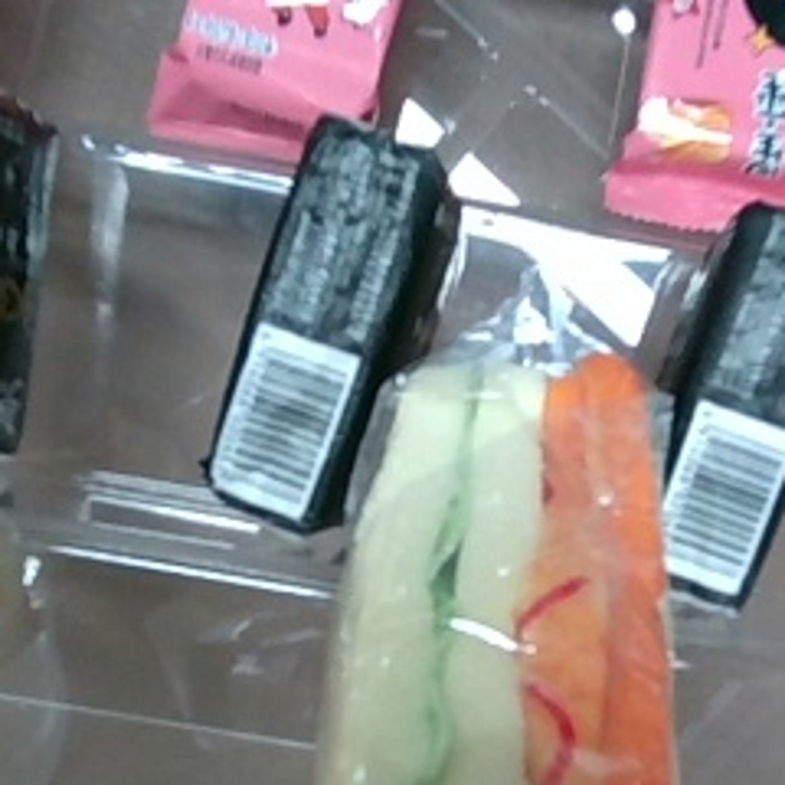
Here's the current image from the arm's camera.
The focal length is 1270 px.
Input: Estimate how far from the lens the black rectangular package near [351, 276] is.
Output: Roughly 8.9 in
